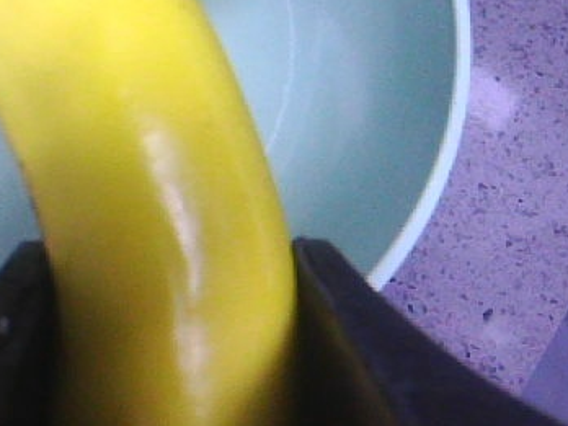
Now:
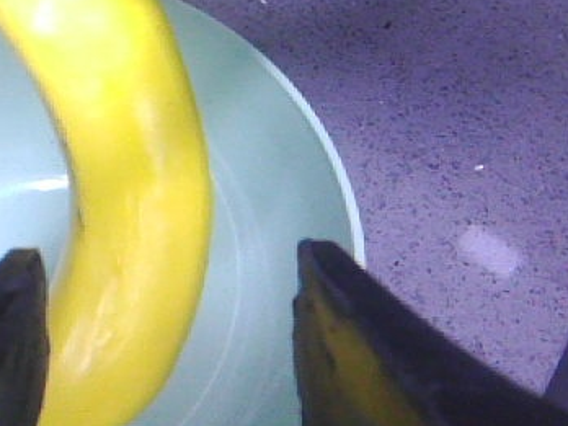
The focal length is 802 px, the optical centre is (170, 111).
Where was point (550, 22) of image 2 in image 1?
out of view
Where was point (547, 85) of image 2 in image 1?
out of view
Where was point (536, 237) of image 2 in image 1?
out of view
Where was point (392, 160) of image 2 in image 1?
out of view
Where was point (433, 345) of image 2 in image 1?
on the gripper
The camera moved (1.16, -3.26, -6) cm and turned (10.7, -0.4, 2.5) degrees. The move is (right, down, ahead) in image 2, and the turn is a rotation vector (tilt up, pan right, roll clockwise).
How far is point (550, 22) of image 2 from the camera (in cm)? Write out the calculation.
Match in image 1: out of view, so can't triangulate
Depth by eye ≈ 47.0 cm
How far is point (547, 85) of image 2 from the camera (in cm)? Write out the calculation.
Match in image 1: out of view, so can't triangulate
Depth by eye ≈ 44.0 cm
